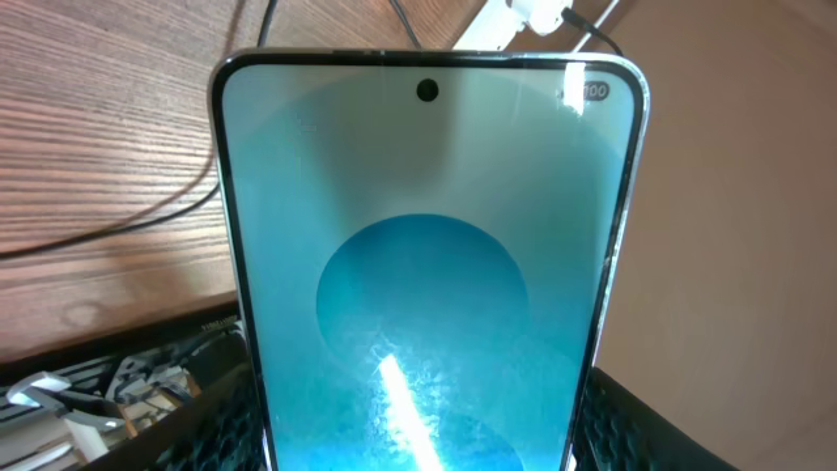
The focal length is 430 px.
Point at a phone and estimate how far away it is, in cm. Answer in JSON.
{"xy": [428, 169], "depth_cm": 7.5}
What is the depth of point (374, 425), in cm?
9.7
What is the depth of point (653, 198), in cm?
71.0
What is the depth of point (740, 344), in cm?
68.1
